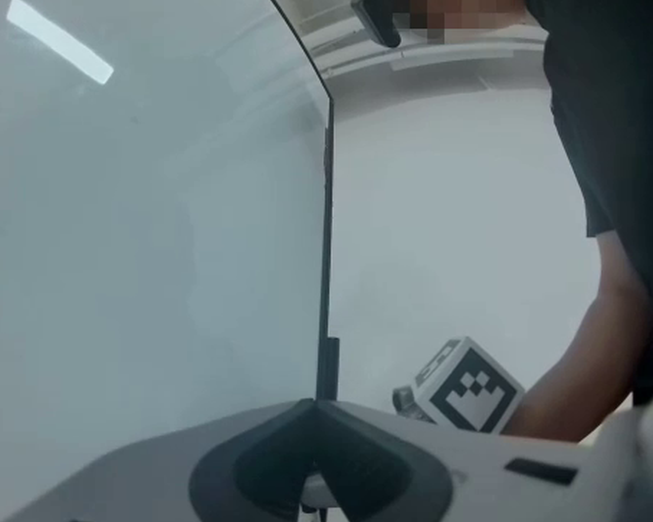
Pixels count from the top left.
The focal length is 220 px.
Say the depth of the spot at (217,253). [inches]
6.0 in

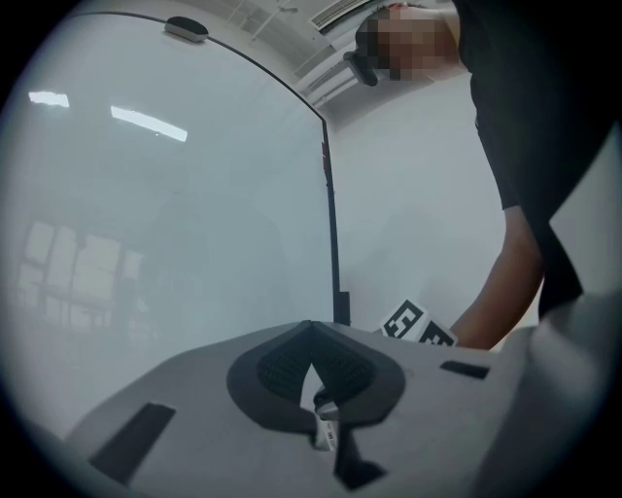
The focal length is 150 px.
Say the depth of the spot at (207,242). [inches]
5.4 in

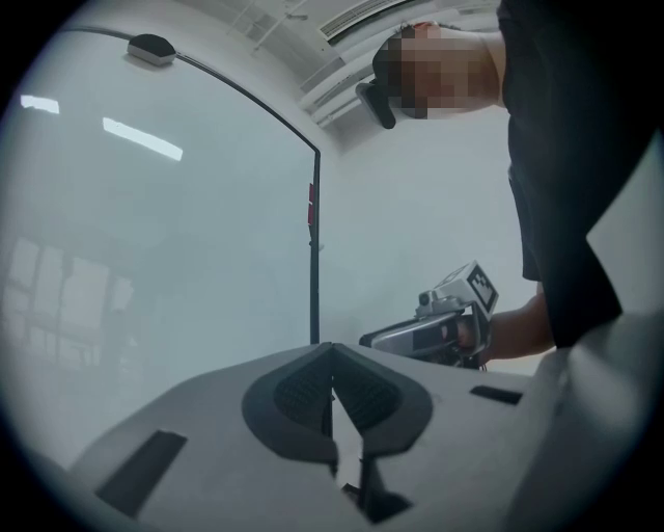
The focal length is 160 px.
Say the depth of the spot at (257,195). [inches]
9.2 in

